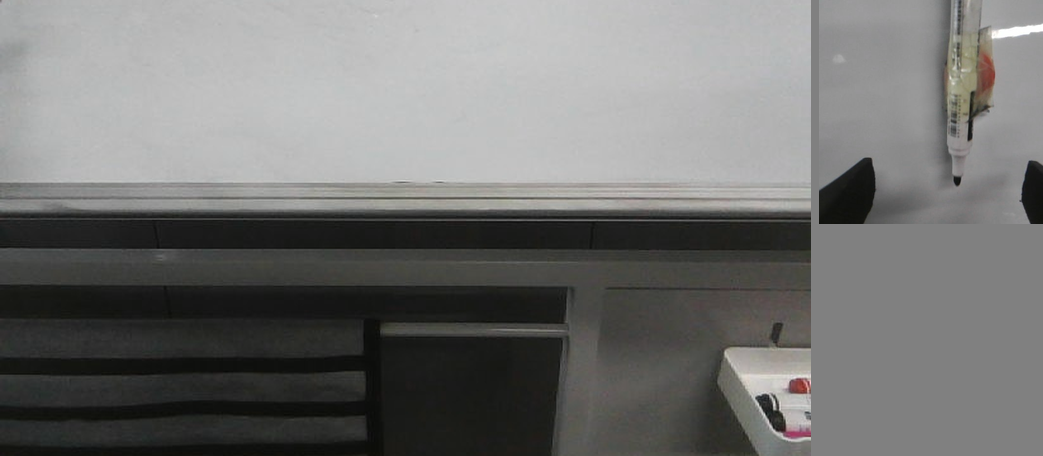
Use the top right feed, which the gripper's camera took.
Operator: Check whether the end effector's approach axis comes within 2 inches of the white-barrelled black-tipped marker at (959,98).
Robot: yes
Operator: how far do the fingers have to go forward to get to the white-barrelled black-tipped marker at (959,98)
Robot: around 2.5 centimetres
